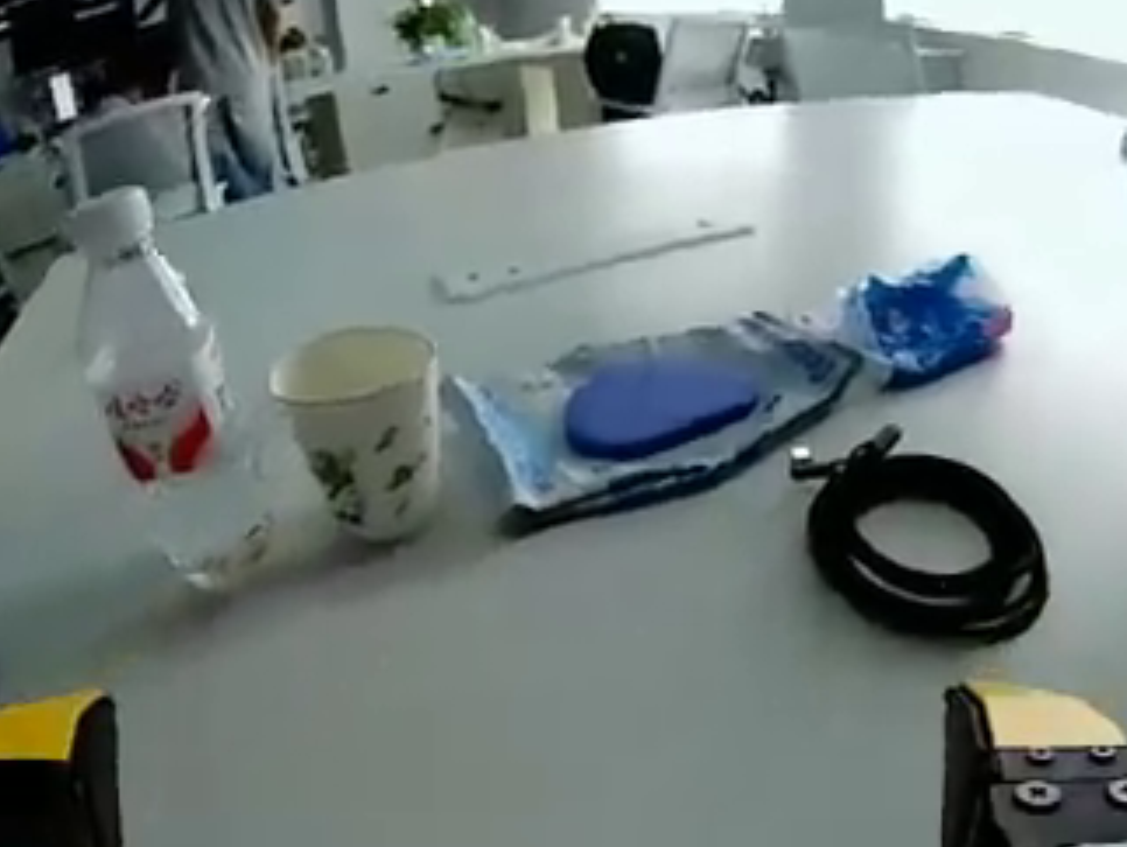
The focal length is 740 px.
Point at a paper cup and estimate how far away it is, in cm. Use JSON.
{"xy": [372, 411], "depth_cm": 29.3}
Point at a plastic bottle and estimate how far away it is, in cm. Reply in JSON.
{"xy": [152, 369], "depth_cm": 26.3}
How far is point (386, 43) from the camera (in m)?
5.29
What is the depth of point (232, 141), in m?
2.46
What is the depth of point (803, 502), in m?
0.32
